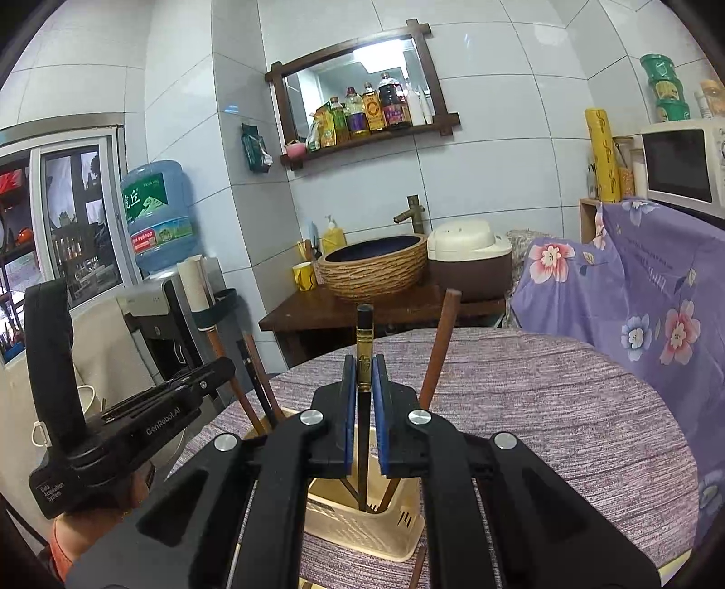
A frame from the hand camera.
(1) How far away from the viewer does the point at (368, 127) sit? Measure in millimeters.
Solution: About 951 millimeters
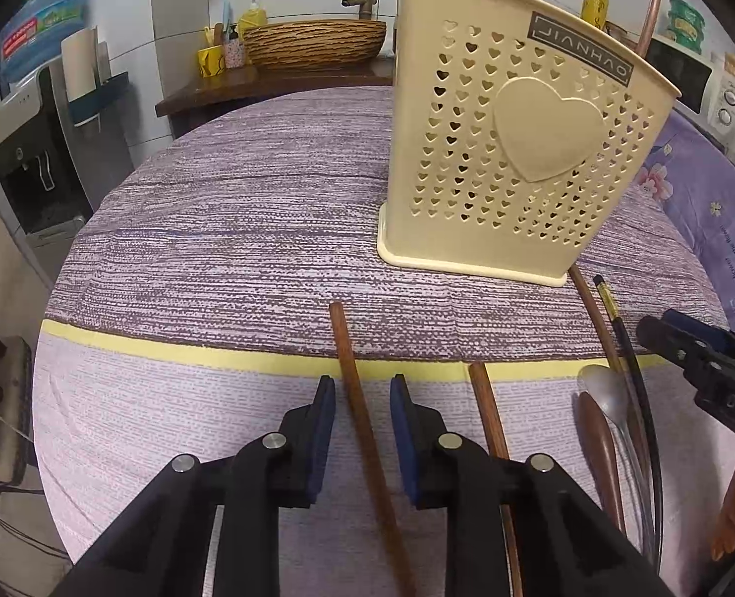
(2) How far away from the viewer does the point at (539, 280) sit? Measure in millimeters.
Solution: About 175 millimeters
